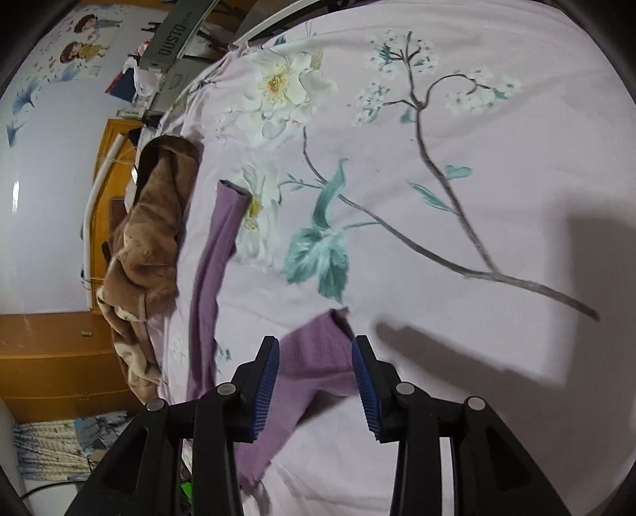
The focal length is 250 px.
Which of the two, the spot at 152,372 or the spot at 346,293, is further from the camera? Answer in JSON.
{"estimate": "spot at 152,372"}
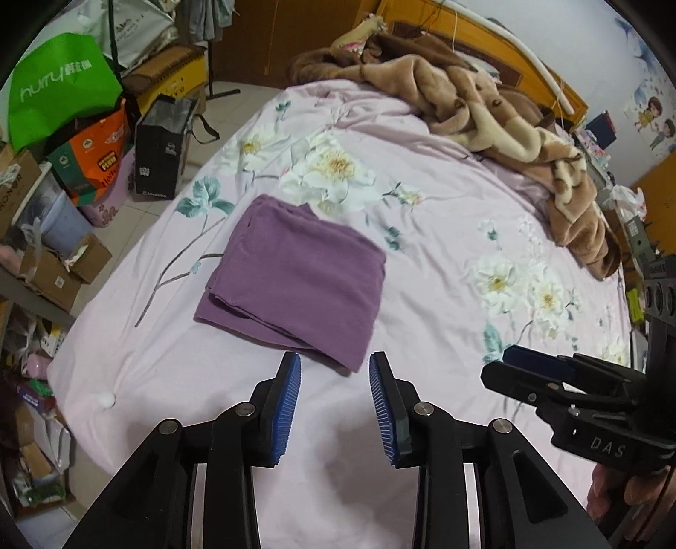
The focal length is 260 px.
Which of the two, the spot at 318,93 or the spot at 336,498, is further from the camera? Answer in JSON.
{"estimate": "spot at 318,93"}
